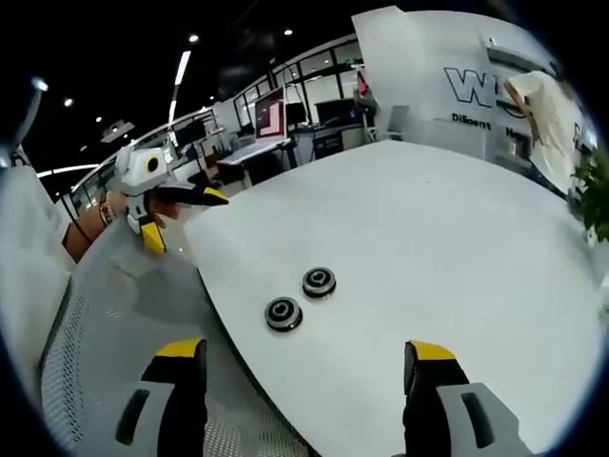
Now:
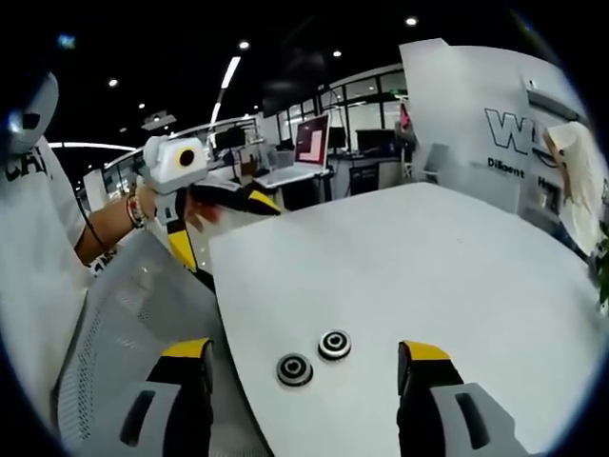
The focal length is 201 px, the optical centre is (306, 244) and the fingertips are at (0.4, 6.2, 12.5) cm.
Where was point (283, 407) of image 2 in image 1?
[276, 356]
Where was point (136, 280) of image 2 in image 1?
[115, 262]
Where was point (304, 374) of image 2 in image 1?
[293, 316]
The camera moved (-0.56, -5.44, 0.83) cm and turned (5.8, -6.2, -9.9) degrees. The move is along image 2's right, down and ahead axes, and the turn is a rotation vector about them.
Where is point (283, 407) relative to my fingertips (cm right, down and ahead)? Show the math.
Match in image 1: (276, 356)
Lens distortion: too large to triangulate
Estimated depth: about 17.6 cm
Right of the camera: about -2.7 cm
Down from the camera: about 19.0 cm
Offset = (right, down, depth) - fingertips = (-2.7, 19.0, 17.6) - (0.4, 6.2, 12.5) = (-3.1, 12.8, 5.1) cm
If I closed now, would that point be between the fingertips? no
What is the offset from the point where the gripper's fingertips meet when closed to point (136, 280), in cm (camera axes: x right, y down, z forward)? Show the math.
Match in image 1: (115, 262)
Lens distortion: too large to triangulate
Estimated depth: about 21.1 cm
Right of the camera: about -24.6 cm
Down from the camera: about 5.2 cm
Offset = (right, down, depth) - fingertips = (-24.6, 5.2, 21.1) - (0.4, 6.2, 12.5) = (-25.0, -1.0, 8.6) cm
If I closed now, would that point be between the fingertips? no
